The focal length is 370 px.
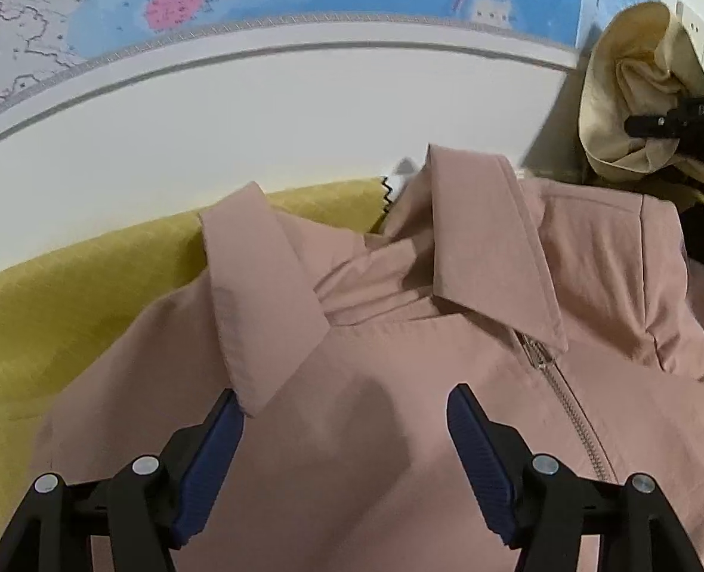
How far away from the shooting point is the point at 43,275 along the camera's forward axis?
0.591ft

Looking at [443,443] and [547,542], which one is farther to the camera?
[443,443]

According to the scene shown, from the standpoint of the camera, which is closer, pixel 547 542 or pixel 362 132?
pixel 547 542

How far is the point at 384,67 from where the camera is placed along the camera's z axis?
8.33 inches

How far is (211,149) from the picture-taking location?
216 millimetres

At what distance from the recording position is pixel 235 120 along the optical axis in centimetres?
20.9

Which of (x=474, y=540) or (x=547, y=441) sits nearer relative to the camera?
(x=474, y=540)

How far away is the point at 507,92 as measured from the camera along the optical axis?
24.1cm

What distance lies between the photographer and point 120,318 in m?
0.207

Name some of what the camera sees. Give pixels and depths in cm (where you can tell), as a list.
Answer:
- yellow cloth (62, 294): 18.6 cm
- pink jacket (403, 396)

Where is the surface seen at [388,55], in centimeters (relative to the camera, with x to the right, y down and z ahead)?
(2.4, -15.1, 20.6)

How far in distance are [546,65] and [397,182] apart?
0.168 m

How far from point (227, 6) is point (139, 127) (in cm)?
9.4

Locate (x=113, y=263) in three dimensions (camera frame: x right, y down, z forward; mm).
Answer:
(-147, -15, 193)

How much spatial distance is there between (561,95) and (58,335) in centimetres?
44.1

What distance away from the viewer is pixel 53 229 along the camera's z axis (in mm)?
204

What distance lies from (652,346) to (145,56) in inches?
14.35

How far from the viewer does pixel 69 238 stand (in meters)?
0.212
